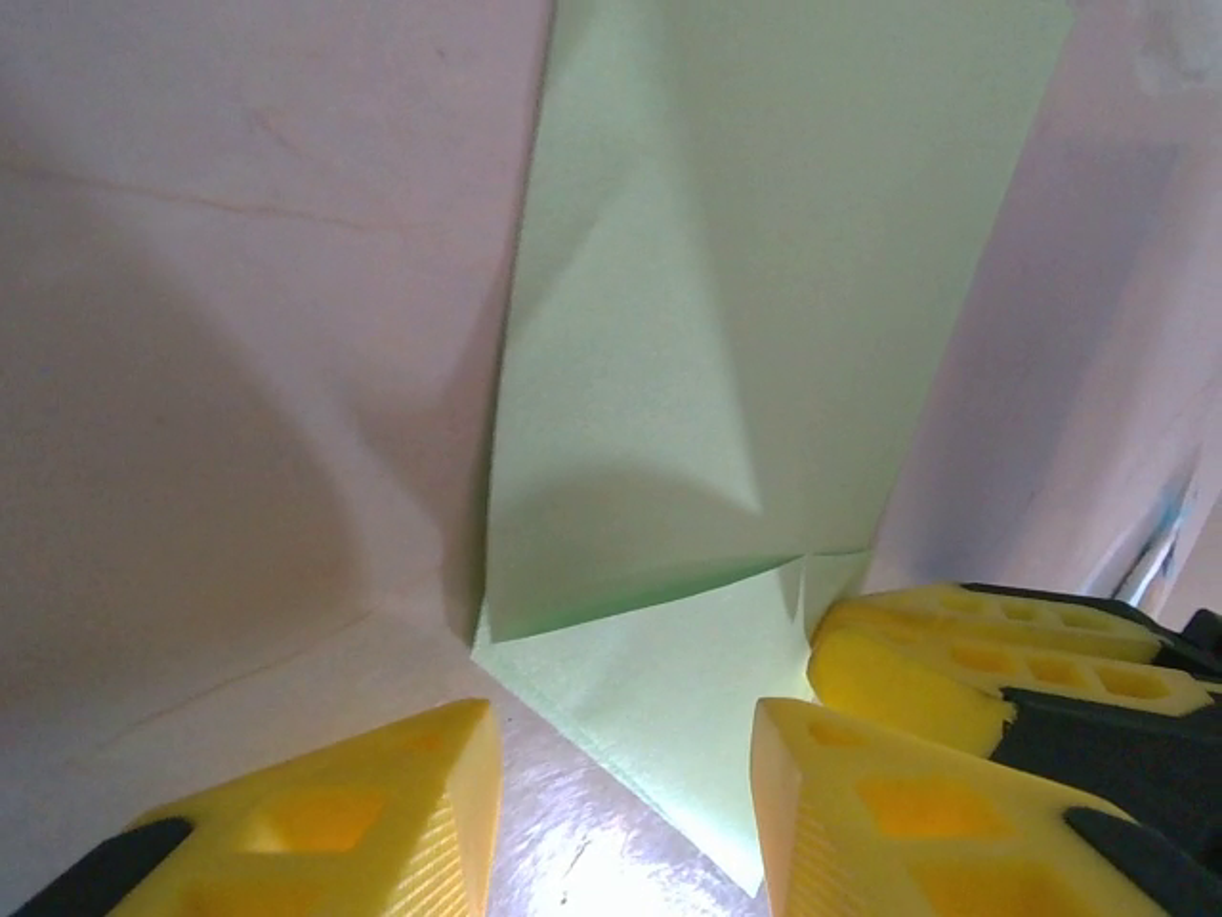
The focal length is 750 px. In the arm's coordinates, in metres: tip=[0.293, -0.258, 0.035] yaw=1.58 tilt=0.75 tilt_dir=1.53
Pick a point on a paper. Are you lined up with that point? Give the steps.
Paper: at (770, 180)
Where the gripper would land if it went straight down: (539, 666)
Gap right in the picture ≈ 0.042 m
Gap up in the picture ≈ 0.060 m
Picture right, in the arm's axes = (cos(yaw), sin(yaw)) = (cos(1.58), sin(1.58)) = (-0.009, 1.000)
Picture up, in the arm's axes = (-sin(yaw), cos(yaw)) = (-1.000, -0.009)
Move = gap right · picture right + gap up · picture up = 0.042 · (-0.009, 1.000) + 0.060 · (-1.000, -0.009) = (-0.060, 0.041) m
Goal = tip + move = (0.293, -0.258) + (-0.060, 0.041) = (0.233, -0.217) m
Length of the move = √((-0.060)² + 0.041²) = 0.073 m
Lined up (within 0.02 m)? 0.073 ≥ 0.02, so no
